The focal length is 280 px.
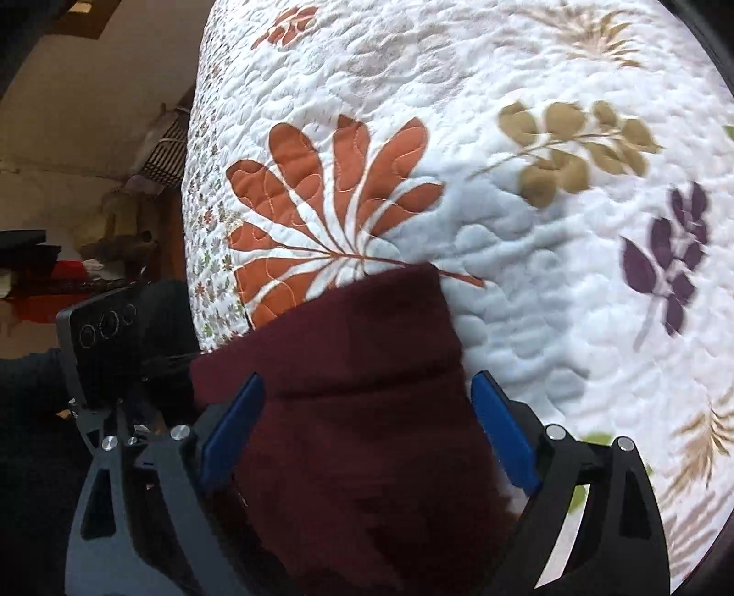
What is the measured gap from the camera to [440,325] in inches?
4.91

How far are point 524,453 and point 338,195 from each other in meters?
0.14

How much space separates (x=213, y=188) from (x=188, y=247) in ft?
0.25

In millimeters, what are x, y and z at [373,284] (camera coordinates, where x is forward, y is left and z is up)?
(126, -2, 8)

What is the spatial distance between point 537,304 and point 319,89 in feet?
0.57

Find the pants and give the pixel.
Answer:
(357, 412)

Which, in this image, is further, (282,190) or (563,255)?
(282,190)

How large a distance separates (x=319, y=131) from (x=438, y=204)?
87 mm

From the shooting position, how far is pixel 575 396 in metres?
0.10

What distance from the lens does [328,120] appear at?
0.463 ft

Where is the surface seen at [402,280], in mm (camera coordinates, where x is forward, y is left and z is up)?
(125, -14, 10)

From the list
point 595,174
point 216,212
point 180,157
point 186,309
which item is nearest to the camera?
point 595,174

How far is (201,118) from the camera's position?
20.4cm

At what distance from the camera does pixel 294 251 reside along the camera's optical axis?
0.16m

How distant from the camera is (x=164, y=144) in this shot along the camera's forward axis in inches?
34.62

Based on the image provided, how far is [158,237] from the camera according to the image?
119.0 centimetres

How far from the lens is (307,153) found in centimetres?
14.9

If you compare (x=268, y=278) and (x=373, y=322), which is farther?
(x=268, y=278)
